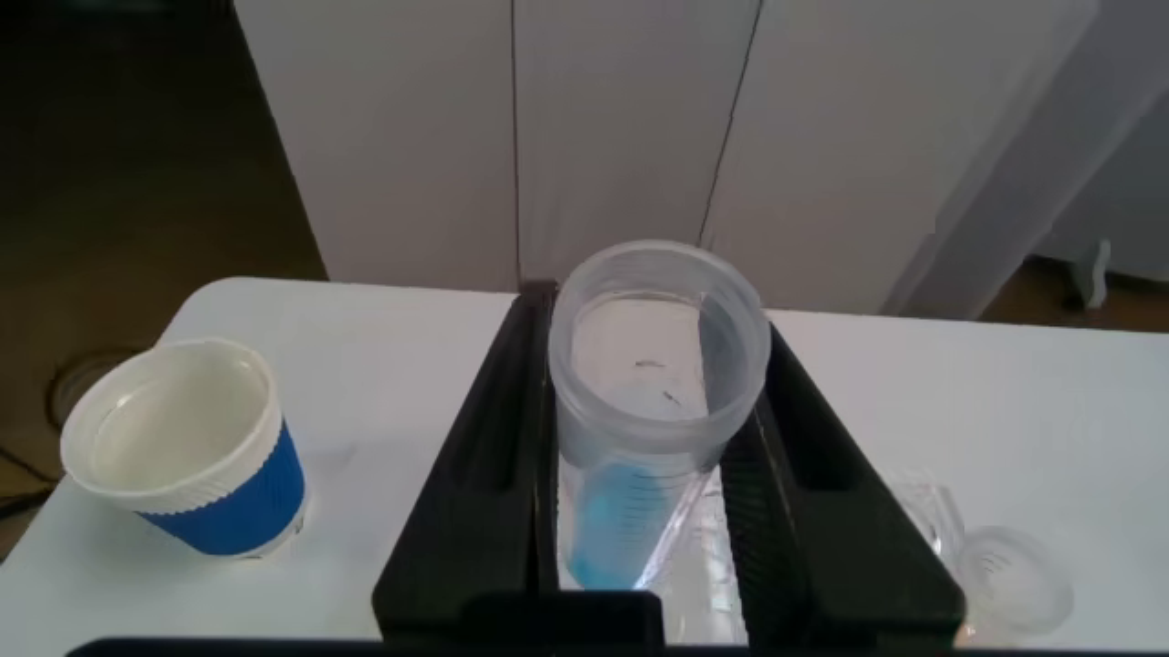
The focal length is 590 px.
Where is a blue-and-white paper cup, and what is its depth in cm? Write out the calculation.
Location: (176, 440)
Opposite edges: (98, 381), (305, 494)
Apparent size = sqrt((305 - 98)^2 + (494 - 381)^2) = 236 px
Real size: about 10.1 cm
Depth = focal length * real size / apparent size = 590 * 10.1 / 236 = 25.2 cm
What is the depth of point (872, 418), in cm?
35.7
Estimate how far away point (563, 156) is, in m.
1.14
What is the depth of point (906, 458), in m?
0.34
